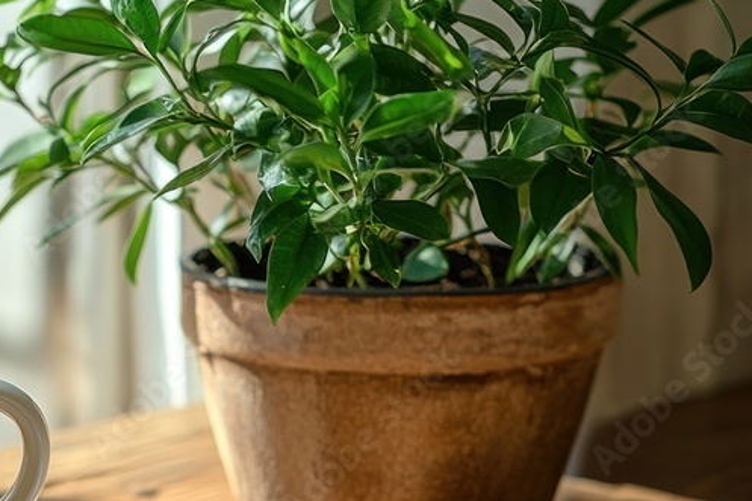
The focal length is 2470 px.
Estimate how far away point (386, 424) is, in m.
0.69
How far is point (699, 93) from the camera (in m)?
0.64
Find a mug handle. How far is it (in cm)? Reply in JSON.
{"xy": [20, 486], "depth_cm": 65.7}
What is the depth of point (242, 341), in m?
0.70
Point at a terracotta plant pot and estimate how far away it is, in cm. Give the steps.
Location: (397, 413)
Opposite edges: (212, 420), (584, 407)
Apparent size = sqrt((584 - 212)**2 + (420 - 407)**2) = 372 px
Physical size ~ 10.5 cm
Distance from the camera = focal length * physical size / apparent size = 2470 * 10.5 / 372 = 69.7 cm
